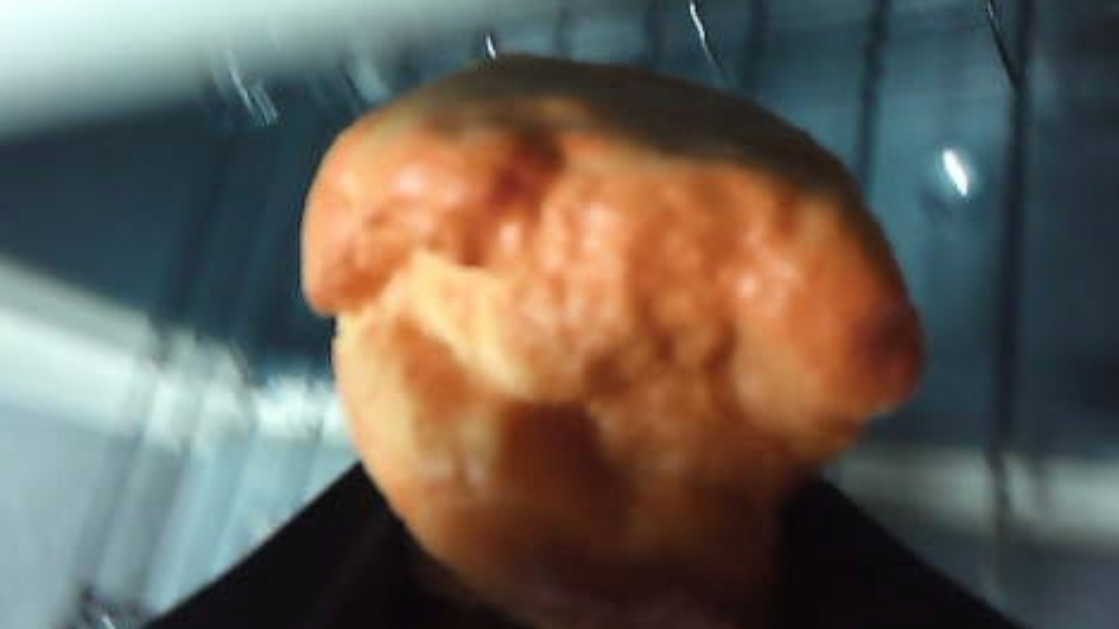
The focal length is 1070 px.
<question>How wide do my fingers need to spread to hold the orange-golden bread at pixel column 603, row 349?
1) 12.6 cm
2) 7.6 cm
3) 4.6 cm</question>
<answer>3</answer>
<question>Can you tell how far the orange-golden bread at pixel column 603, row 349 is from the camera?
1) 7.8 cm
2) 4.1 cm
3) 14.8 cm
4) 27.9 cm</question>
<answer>1</answer>
